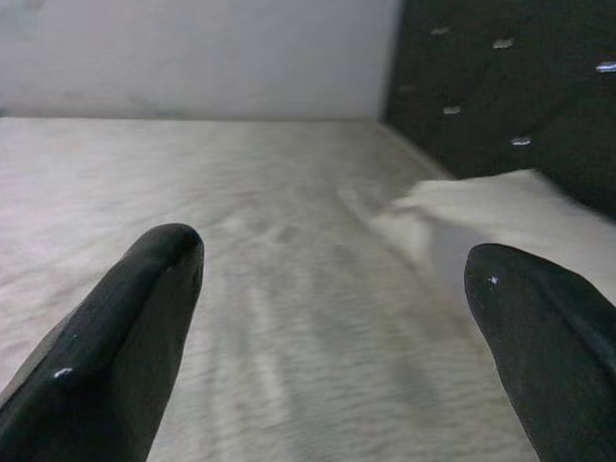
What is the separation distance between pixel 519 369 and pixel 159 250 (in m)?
0.075

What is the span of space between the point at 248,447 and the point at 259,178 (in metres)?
0.667

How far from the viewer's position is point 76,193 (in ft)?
2.832

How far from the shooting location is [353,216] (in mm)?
879

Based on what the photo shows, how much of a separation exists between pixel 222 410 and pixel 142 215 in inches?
18.63

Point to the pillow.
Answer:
[509,213]

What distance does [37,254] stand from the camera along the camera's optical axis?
68.1 centimetres

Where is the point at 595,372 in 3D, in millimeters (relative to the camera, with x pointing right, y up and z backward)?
(42, -21, -61)

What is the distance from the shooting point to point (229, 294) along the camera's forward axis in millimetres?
634

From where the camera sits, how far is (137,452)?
72 mm

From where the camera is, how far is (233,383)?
0.501m

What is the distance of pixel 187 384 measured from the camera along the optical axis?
0.494 m

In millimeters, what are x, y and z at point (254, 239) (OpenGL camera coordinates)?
(-100, -15, -773)

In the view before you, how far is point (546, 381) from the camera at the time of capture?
73 millimetres

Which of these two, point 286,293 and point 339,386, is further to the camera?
point 286,293

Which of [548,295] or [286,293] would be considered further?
[286,293]

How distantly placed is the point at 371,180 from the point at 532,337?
0.983m

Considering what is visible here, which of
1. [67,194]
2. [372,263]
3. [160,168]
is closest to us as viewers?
[372,263]
